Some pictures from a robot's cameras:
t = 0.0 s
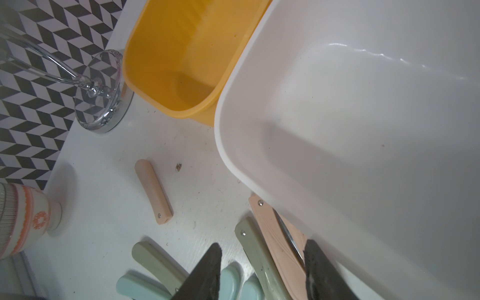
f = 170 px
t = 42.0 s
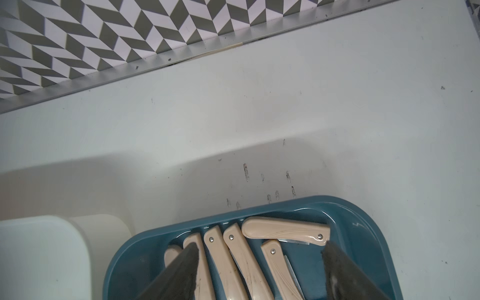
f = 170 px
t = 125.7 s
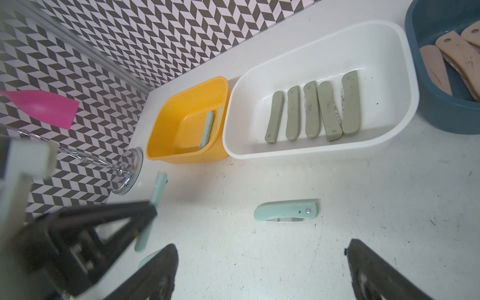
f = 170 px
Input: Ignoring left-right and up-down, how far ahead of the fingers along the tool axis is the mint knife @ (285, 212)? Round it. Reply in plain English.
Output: About 12 centimeters along the axis.
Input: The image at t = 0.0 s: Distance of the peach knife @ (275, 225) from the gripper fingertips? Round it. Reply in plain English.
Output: It measures 7 centimeters.
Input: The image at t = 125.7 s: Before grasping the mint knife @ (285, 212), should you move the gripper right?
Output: Yes.
